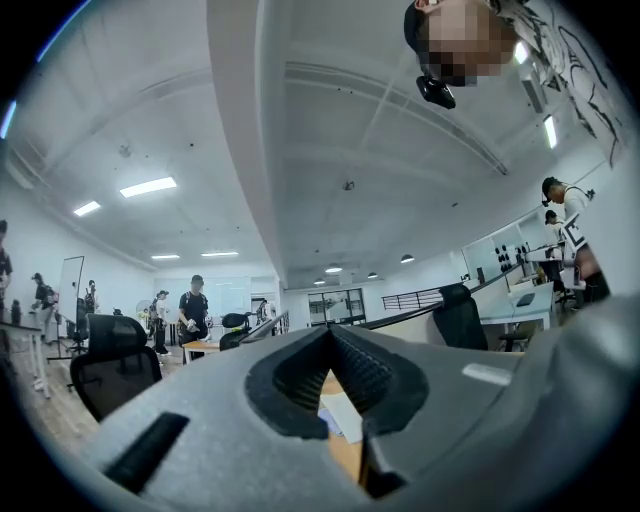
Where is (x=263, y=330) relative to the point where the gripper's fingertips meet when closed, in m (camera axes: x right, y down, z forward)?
(-0.571, 0.655, 1.119)

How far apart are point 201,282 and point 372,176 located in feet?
12.138

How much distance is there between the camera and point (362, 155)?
96.85 inches

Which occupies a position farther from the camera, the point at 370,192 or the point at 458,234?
the point at 458,234

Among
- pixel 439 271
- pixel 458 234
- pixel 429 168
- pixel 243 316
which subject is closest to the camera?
pixel 243 316

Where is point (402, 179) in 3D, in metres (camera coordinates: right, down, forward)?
(1.787, -1.707, 3.078)

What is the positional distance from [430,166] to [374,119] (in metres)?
1.817

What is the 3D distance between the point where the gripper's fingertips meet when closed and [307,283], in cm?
713.5

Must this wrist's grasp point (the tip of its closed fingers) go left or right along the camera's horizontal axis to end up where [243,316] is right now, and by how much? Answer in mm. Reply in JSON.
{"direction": "left", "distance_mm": 736}

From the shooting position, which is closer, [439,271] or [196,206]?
[196,206]

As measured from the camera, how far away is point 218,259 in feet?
16.299

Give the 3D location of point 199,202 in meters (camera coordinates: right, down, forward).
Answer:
(-3.061, -1.230, 2.943)

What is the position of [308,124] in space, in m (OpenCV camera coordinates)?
(-0.252, -1.918, 1.840)

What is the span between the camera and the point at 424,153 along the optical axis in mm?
2368

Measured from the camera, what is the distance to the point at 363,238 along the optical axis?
5.808 metres

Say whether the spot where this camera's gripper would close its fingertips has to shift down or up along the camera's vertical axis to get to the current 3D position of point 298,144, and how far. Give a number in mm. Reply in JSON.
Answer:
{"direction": "up", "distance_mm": 1829}

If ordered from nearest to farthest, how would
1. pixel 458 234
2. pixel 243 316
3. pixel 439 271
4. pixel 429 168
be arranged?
pixel 243 316 → pixel 429 168 → pixel 458 234 → pixel 439 271

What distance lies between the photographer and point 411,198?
12.313ft

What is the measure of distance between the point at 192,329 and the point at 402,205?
17.542 feet

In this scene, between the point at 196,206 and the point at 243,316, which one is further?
the point at 196,206

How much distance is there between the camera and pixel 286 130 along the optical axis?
6.152 feet

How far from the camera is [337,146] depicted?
2258mm

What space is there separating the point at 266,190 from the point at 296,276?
6128 millimetres

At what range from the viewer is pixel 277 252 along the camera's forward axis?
2.701 metres

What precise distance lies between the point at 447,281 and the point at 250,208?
6.570 metres

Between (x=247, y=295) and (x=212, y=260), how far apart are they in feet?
6.294

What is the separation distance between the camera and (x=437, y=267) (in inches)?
208.13
